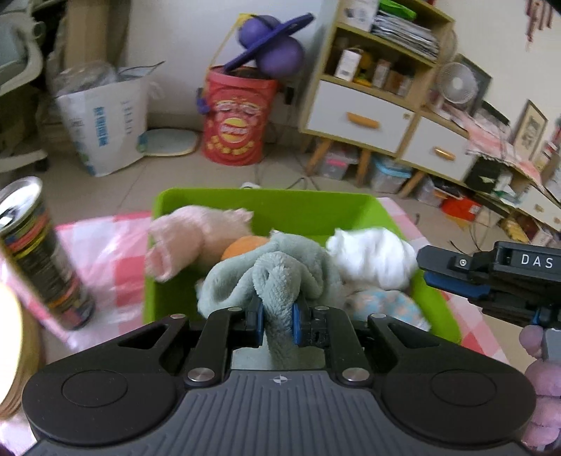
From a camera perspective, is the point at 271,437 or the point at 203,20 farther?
the point at 203,20

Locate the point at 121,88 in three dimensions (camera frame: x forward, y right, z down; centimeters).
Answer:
(62.3, -50.4, -47.1)

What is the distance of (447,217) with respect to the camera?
1.069 metres

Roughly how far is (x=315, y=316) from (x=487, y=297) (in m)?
0.148

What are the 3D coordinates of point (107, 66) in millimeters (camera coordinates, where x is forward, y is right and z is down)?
(597, -582, -573)

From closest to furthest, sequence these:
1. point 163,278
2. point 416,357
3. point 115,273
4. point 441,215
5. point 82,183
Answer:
1. point 416,357
2. point 163,278
3. point 115,273
4. point 82,183
5. point 441,215

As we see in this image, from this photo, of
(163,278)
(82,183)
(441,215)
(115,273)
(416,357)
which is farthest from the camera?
(441,215)

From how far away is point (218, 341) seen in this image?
0.245ft

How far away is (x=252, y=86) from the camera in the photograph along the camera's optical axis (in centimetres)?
73.7

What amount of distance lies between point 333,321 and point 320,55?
807 millimetres

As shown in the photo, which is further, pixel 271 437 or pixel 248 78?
pixel 248 78

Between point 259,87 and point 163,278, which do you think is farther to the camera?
point 259,87

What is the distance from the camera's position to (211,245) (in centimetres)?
20.2

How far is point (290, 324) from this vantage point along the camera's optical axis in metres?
0.123

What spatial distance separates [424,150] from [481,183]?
1.230 feet

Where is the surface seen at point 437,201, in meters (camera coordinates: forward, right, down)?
(1.066, 0.739, -0.167)

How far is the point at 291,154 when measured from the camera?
106.0cm

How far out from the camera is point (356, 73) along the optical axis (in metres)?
0.735

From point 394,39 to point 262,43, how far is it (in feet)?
1.298

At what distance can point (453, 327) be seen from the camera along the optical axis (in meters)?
0.185

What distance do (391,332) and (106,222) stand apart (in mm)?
300

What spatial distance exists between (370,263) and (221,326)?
158 millimetres

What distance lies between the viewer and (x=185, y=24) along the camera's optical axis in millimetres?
721
